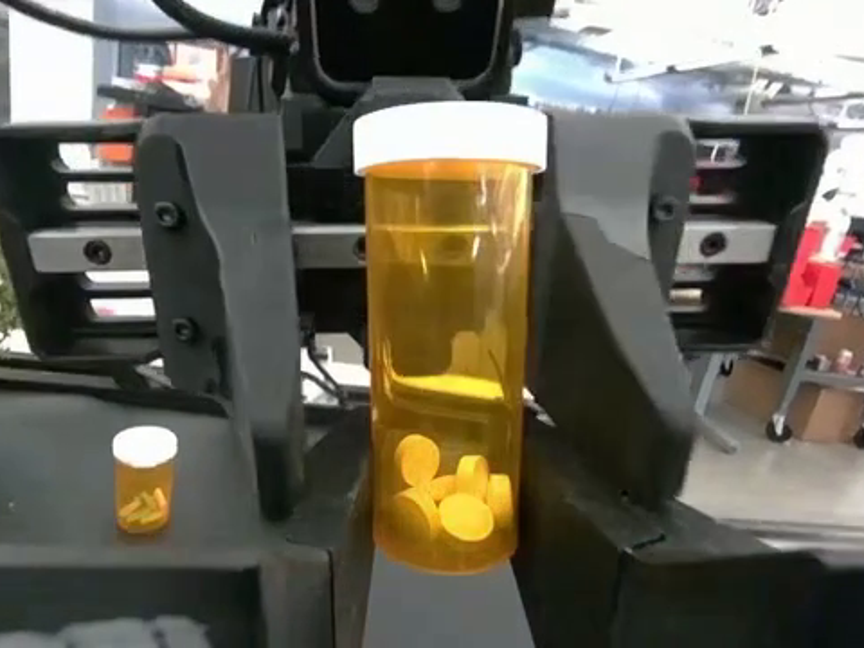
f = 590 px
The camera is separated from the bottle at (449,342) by 0.081 m.
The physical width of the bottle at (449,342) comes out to 0.023 m.
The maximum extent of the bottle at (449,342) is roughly 0.064 m.
